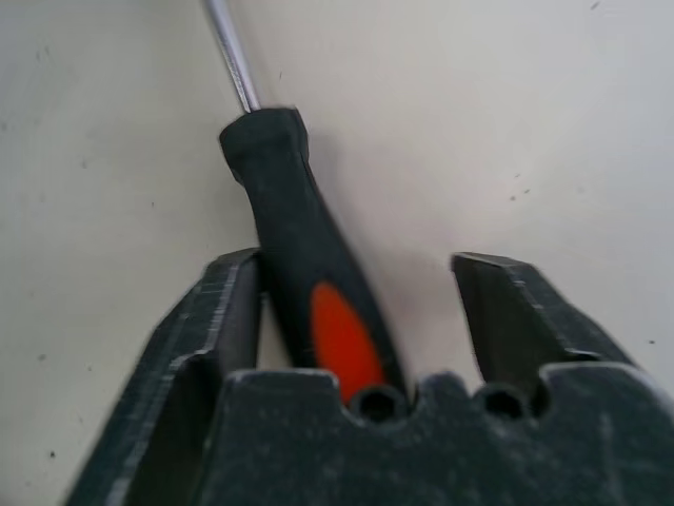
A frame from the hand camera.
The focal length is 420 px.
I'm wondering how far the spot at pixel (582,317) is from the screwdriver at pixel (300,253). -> roughly 56 millimeters
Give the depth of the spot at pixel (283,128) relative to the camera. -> roughly 100 millimeters
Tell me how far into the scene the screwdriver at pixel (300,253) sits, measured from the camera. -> roughly 94 millimeters
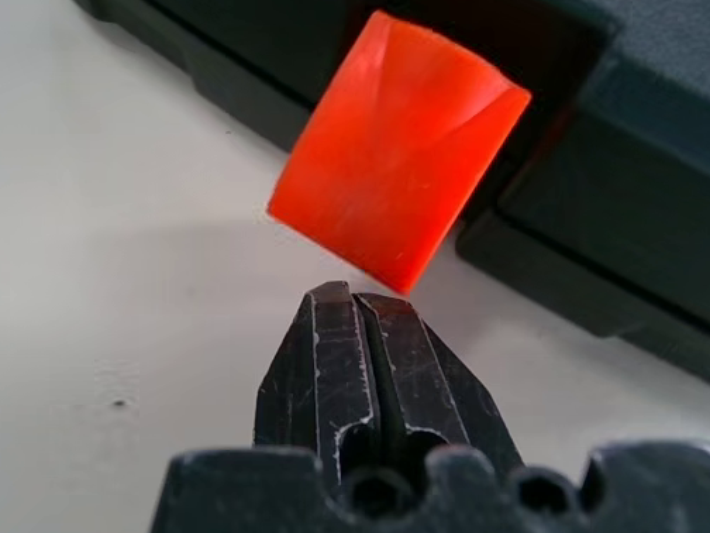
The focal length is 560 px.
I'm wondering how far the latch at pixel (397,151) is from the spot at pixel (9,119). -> roughly 106 millimeters
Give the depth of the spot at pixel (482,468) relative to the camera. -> roughly 61 millimeters
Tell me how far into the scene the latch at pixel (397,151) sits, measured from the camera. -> roughly 79 millimeters
